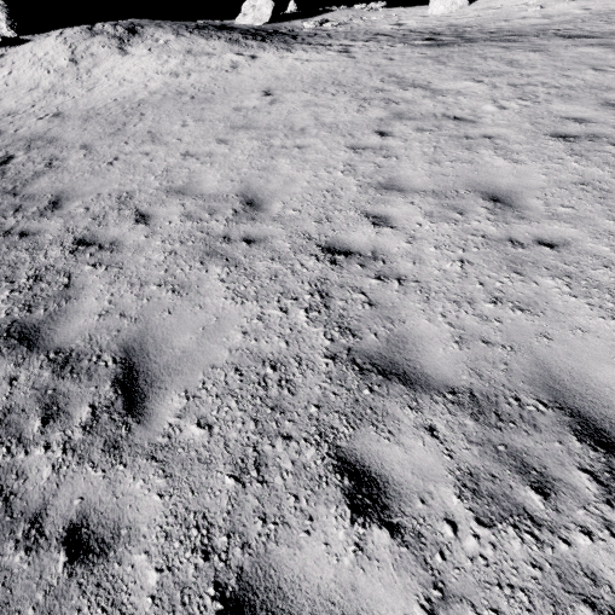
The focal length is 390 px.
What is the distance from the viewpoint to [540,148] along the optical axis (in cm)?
737

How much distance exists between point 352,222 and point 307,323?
235cm

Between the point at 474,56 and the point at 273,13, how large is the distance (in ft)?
77.0

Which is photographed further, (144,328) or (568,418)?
(144,328)

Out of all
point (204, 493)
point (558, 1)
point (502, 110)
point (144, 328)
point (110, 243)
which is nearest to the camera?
point (204, 493)

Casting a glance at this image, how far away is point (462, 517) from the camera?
8.96 ft

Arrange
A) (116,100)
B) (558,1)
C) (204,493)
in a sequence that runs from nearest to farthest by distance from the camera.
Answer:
(204,493)
(116,100)
(558,1)

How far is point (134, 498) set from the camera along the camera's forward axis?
9.80 feet

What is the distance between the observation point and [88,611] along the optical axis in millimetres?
2474

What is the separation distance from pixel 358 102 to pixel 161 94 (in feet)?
28.3

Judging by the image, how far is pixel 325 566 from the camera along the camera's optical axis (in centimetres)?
257

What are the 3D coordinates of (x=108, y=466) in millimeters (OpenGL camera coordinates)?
(-1622, -1286, -3196)

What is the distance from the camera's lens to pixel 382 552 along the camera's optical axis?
261 centimetres

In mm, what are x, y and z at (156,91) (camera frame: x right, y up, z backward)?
(-6334, 9080, -15646)

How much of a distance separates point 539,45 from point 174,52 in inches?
713

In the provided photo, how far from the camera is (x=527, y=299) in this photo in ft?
14.2

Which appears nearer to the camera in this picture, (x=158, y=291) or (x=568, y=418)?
(x=568, y=418)

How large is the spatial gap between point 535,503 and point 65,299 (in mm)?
5470

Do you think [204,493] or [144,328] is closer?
[204,493]

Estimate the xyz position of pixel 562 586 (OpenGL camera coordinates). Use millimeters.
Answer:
(1516, -1654, -2414)

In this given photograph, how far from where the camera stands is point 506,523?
2.69 meters

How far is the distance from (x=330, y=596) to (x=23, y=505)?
238cm

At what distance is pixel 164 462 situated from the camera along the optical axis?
3.19m
